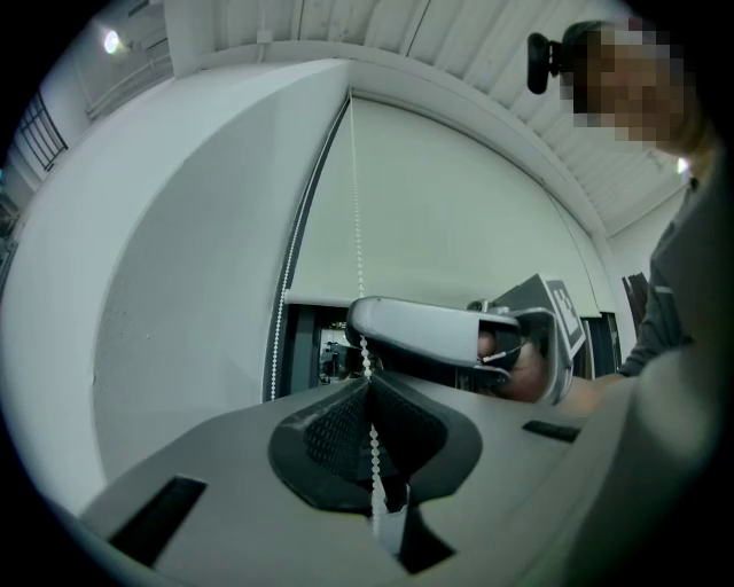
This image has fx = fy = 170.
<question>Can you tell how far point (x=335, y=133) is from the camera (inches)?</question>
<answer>I'd estimate 16.5 inches.</answer>
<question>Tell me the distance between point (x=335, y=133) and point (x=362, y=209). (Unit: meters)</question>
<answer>Close to 0.353 meters.</answer>
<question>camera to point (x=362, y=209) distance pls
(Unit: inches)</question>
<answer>Roughly 12.7 inches from the viewpoint.</answer>
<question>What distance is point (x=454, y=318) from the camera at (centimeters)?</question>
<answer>That's 9.0 centimeters.</answer>
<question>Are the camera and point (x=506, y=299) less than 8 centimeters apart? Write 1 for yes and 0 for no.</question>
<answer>0</answer>
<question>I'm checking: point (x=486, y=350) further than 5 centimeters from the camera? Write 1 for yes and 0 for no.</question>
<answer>1</answer>
